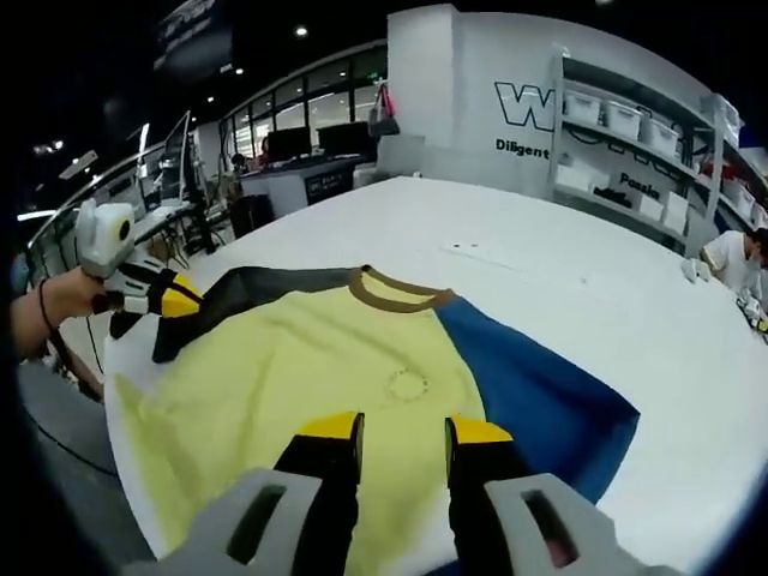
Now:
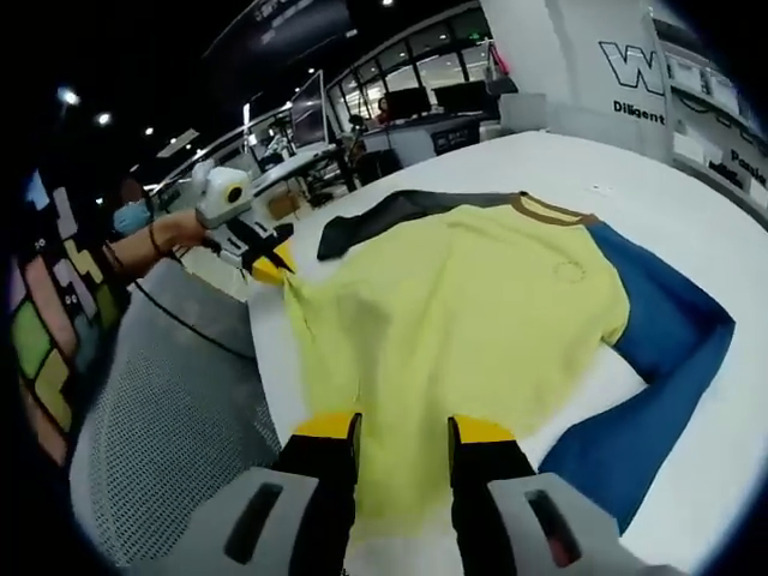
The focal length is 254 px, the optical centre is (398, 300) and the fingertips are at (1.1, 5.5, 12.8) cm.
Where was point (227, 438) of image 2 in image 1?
out of view
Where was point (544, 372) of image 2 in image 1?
[372, 534]
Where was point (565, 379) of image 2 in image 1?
[396, 540]
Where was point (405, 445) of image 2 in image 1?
out of view
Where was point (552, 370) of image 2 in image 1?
[381, 531]
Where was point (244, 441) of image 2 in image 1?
out of view
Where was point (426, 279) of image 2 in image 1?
[240, 405]
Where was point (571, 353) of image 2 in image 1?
[402, 513]
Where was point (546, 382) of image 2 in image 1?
[376, 543]
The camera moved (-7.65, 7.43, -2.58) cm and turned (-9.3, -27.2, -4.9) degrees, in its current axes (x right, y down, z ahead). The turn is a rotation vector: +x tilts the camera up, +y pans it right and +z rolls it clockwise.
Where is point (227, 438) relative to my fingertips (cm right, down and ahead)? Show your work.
Match in image 1: out of view, so can't triangulate
Depth ≈ 15.0 cm
Right of the camera ≈ -14.1 cm
Down from the camera ≈ 11.4 cm
From the fingertips = (right, down, depth) - fingertips = (-14.1, 11.4, 15.0) - (1.1, 5.5, 12.8) = (-15.2, 5.9, 2.2) cm
Is that point where the fingertips would close? no
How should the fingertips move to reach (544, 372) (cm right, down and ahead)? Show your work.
Match in image 1: (372, 534)
Lens distortion: too large to triangulate
Depth ≈ 15.3 cm
Right of the camera ≈ 10.2 cm
Down from the camera ≈ 5.1 cm
From the fingertips = (right, down, depth) - fingertips = (10.2, 5.1, 15.3) - (1.1, 5.5, 12.8) = (9.1, -0.4, 2.5) cm
Is that point where the fingertips would close? no
